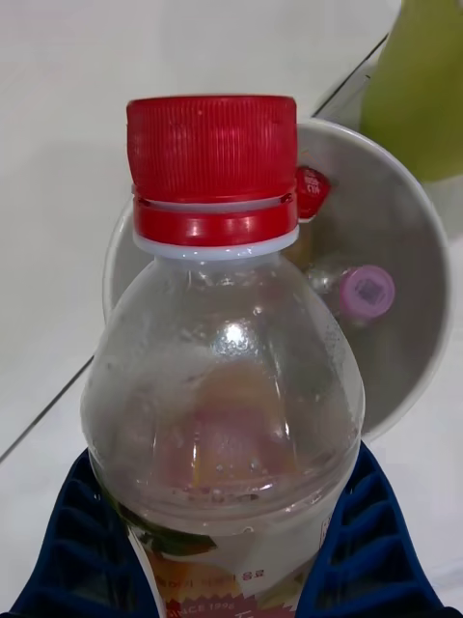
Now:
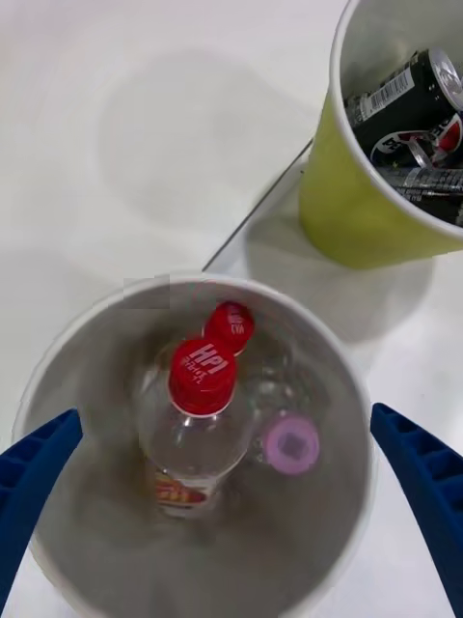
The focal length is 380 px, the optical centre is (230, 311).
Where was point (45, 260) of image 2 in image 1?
[101, 165]
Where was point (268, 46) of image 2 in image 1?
out of view
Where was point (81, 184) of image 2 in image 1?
[138, 89]
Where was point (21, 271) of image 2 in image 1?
[78, 176]
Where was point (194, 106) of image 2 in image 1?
[256, 7]
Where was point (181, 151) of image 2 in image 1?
[241, 56]
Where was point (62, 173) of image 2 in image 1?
[119, 76]
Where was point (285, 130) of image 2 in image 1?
[351, 36]
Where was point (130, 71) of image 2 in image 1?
out of view
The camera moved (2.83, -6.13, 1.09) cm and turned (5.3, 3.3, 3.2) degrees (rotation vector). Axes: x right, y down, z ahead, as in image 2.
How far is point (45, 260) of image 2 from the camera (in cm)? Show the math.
In image 1: (101, 165)
Lens distortion: small
With the camera's turn undone = (101, 165) rotated by (-5.3, -3.3, -3.2) degrees = (73, 209)
Disparity in y = 209 - 260 = -51 px
Pixels from centre = 209 - 311 = -102 px
Depth = (focal length * move down - pixels from centre * move ahead) / disparity = (380 * (-6.13) - (-102) * 1.09) / (-51) = (-2329.4 - (-111.18)) / (-51) = -2218.22 / (-51) = 43.5 cm
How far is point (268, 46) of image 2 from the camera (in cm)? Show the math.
In image 1: out of view, so can't triangulate
Depth by eye: about 45.2 cm
